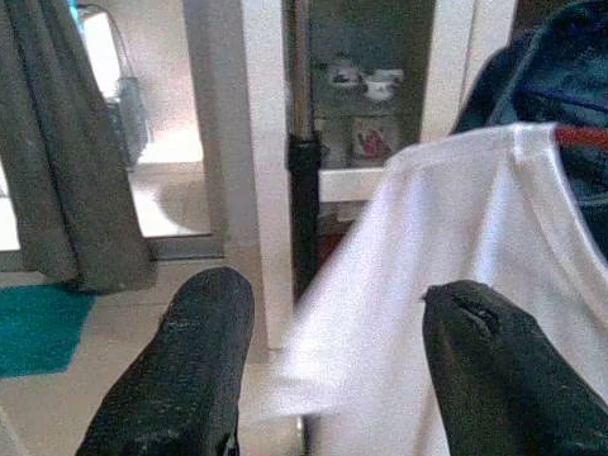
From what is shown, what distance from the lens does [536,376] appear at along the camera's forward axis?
0.223 feet

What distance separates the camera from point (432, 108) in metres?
0.918

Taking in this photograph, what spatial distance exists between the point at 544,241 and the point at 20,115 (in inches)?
44.85

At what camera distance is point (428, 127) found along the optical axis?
0.936 m

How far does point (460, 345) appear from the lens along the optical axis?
84 mm

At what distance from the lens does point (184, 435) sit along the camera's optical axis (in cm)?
5.9

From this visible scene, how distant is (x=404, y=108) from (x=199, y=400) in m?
0.955

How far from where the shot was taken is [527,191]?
0.933 feet

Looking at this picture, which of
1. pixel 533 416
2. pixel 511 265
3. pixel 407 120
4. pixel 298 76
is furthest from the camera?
pixel 407 120

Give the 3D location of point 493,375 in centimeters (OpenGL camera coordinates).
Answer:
(2.7, -2.1, -7.3)

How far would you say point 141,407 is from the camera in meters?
0.061

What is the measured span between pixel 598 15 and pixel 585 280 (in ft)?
0.890

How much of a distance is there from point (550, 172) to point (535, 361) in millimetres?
232

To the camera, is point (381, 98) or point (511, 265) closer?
point (511, 265)

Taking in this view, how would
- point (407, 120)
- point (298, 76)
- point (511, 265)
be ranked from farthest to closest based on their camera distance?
point (407, 120) > point (298, 76) > point (511, 265)

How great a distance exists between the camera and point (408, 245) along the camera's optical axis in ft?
1.112

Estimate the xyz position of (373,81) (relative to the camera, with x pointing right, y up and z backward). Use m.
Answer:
(0.127, 0.270, -0.975)

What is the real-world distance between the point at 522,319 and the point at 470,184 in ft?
0.791

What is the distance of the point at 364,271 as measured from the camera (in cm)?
35.5

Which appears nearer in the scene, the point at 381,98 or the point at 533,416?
the point at 533,416

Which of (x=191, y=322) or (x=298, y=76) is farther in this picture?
(x=298, y=76)

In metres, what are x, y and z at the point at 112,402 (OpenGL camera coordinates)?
(-0.024, -0.022, -0.064)

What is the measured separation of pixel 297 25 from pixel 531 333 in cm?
39.9
